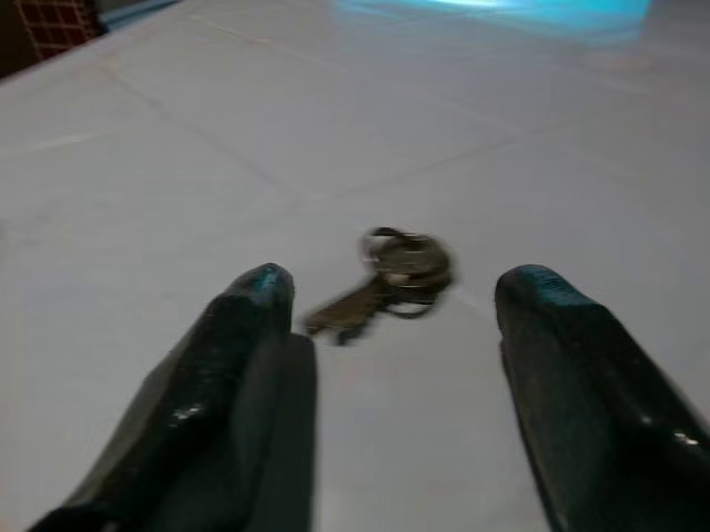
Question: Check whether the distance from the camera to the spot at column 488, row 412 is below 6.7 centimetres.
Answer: No.

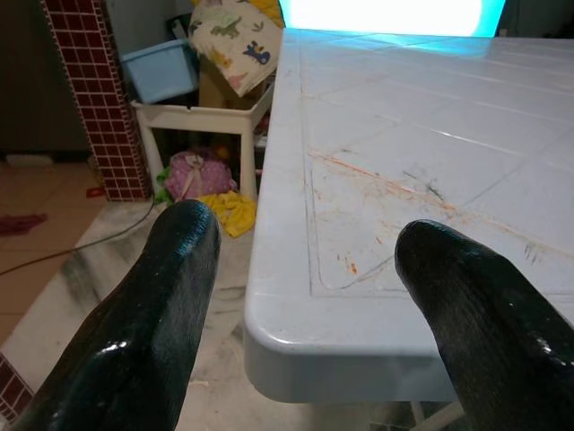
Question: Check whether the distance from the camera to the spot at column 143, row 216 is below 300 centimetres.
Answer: Yes.

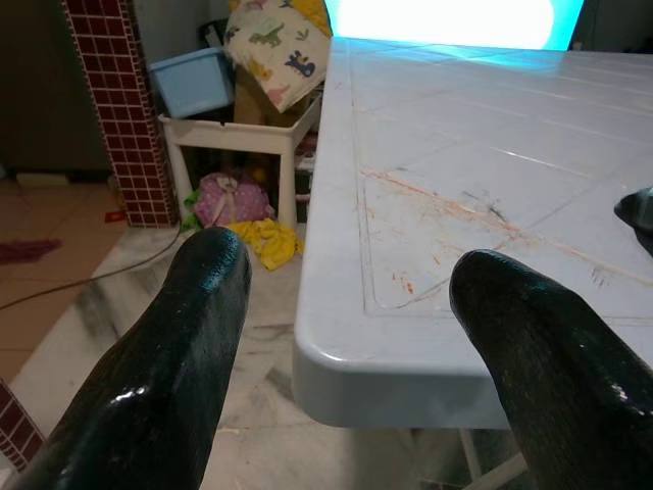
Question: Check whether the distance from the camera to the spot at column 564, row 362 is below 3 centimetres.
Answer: No.

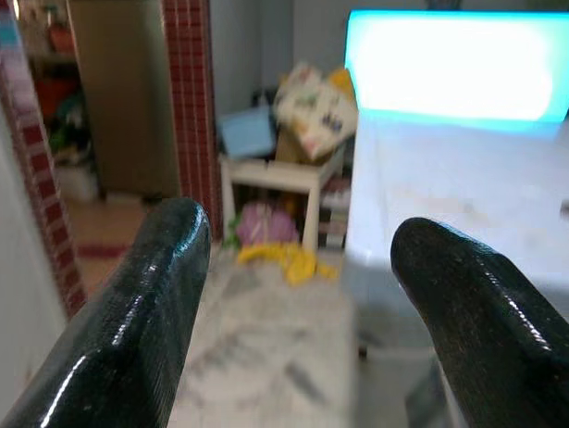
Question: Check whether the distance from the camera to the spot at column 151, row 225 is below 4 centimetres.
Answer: No.

